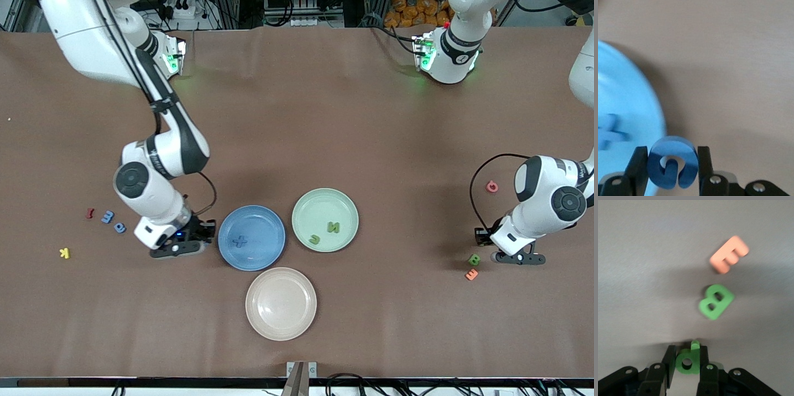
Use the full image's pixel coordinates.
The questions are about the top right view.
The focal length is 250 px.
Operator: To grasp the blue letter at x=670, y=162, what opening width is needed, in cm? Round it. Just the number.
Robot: 3
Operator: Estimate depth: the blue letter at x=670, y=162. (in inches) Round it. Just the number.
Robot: 6
